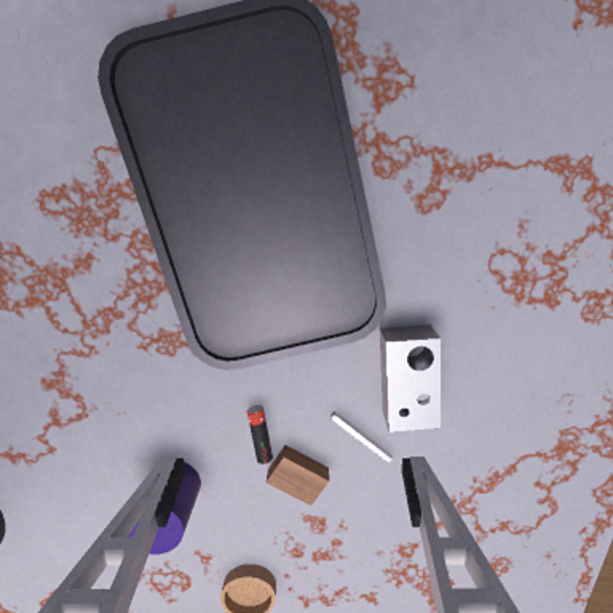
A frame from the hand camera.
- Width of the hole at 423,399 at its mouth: 11 millimetres
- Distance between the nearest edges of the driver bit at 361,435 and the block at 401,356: 25 millimetres
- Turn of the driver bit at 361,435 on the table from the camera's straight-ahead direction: 52 degrees
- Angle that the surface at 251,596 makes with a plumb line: 89 degrees
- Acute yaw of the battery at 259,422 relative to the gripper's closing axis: 82 degrees
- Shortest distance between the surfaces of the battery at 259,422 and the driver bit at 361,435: 55 millimetres
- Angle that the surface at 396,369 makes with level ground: 0 degrees
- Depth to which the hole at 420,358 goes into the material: 29 millimetres
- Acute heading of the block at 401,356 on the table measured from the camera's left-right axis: 85 degrees
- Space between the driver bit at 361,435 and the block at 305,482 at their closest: 41 millimetres
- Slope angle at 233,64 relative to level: 0 degrees
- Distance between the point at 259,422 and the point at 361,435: 91 millimetres
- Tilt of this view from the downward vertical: 17 degrees
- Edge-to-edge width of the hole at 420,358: 22 millimetres
